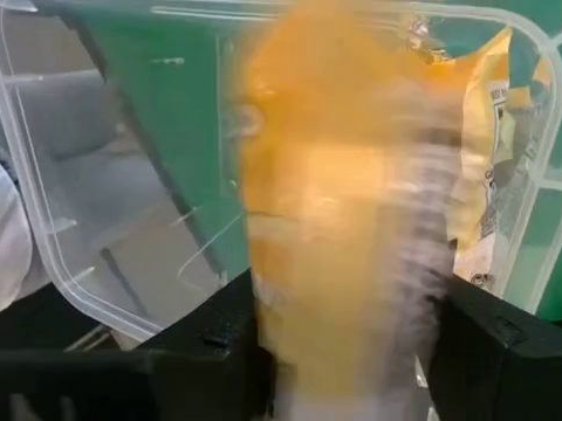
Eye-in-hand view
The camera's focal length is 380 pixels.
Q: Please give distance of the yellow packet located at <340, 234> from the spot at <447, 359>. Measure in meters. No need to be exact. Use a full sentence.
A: A straight line from the yellow packet located at <340, 234> to the spot at <447, 359> would be 0.04 meters long.
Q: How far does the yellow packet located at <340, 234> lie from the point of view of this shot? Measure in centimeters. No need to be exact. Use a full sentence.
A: From the lens, the yellow packet located at <340, 234> is about 7 centimeters away.
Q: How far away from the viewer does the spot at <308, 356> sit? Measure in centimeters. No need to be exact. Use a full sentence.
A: Measured from the camera, the spot at <308, 356> is 7 centimeters away.
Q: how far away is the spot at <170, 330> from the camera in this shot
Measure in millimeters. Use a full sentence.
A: The spot at <170, 330> appears at a camera distance of 67 millimeters.
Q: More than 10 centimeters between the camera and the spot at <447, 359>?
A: No.
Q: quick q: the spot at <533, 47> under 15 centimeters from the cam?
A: No.
